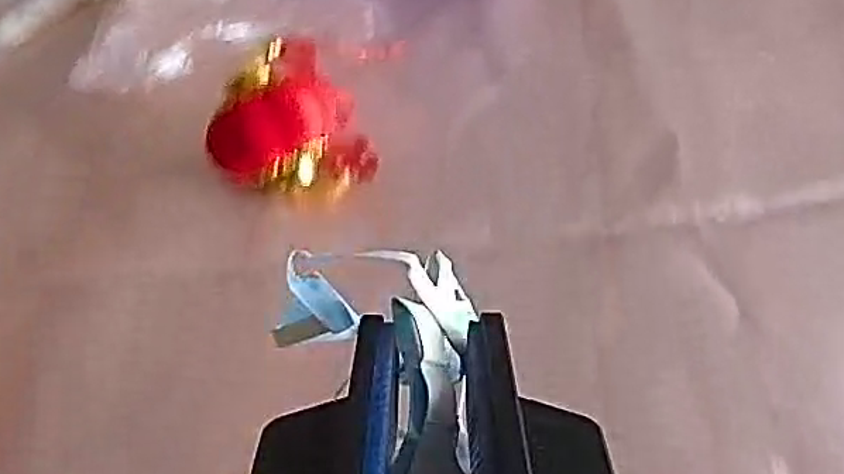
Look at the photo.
**Hooking the red ornament and towing it leftward across the picture would take it which way, toward the centre or away from the centre?**
away from the centre

**If the camera rolled a full turn around its lens axis, which side of the image would the red ornament be on, left or right?**
left

